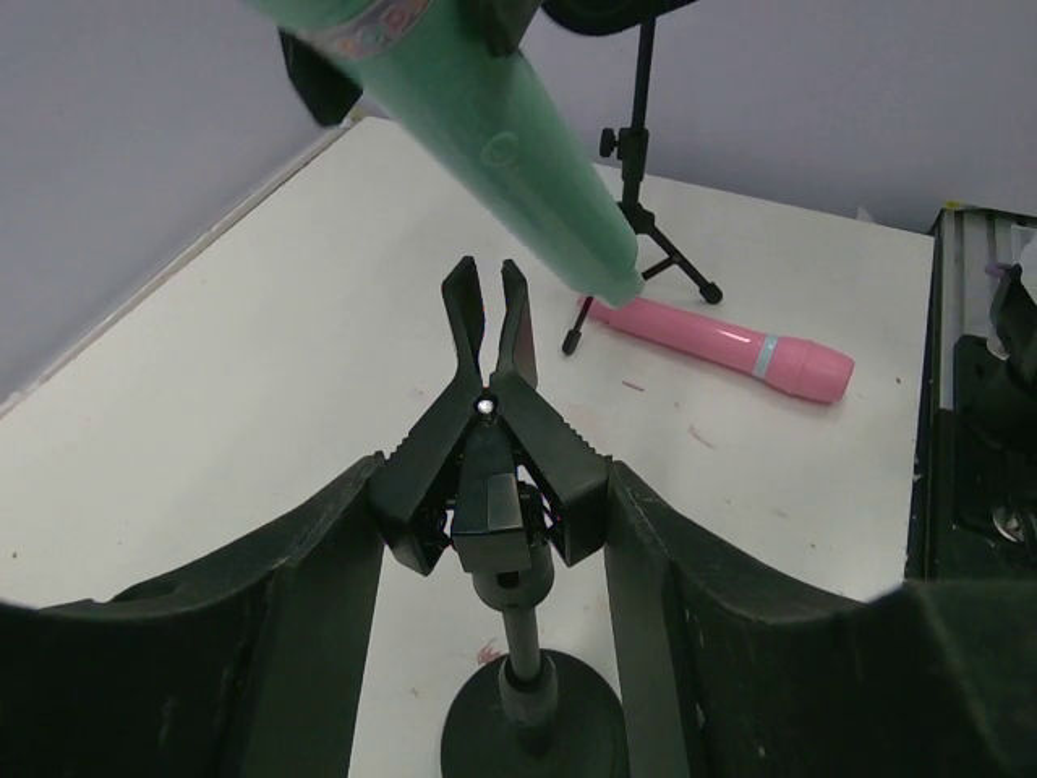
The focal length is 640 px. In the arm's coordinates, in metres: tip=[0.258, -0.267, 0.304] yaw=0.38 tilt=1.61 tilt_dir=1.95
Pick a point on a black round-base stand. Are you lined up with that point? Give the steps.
Black round-base stand: at (580, 744)
Spot straight below the gripper: (495, 476)
Gap right in the image ≈ 0.026 m
Gap up in the image ≈ 0.007 m, ignoring height (the point only appears below the landing spot because of the viewpoint)
Image right, in the arm's axes = (cos(yaw), sin(yaw)) = (cos(0.38), sin(0.38)) = (0.929, 0.371)
Image up, in the arm's axes = (-sin(yaw), cos(yaw)) = (-0.371, 0.929)
Move = gap right × image right + gap up × image up = 0.026 × (0.929, 0.371) + 0.007 × (-0.371, 0.929) = (0.022, 0.016) m
New position = tip + move = (0.258, -0.267) + (0.022, 0.016) = (0.280, -0.251) m
Distance to move = √(0.022² + 0.016²) = 0.027 m
Lined up (within 0.02 m)? 0.027 ≥ 0.02, so no
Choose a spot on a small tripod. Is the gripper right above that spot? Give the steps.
Small tripod: at (627, 145)
Spot straight below the gripper: (495, 476)
Gap right in the image ≈ 0.081 m
Gap up in the image ≈ 0.376 m
Image right, in the arm's axes = (cos(yaw), sin(yaw)) = (cos(0.38), sin(0.38)) = (0.929, 0.371)
Image up, in the arm's axes = (-sin(yaw), cos(yaw)) = (-0.371, 0.929)
Move = gap right × image right + gap up × image up = 0.081 × (0.929, 0.371) + 0.376 × (-0.371, 0.929) = (-0.064, 0.379) m
New position = tip + move = (0.258, -0.267) + (-0.064, 0.379) = (0.194, 0.112) m
Distance to move = √((-0.064)² + 0.379²) = 0.384 m
Lined up (within 0.02 m)? 0.384 ≥ 0.02, so no
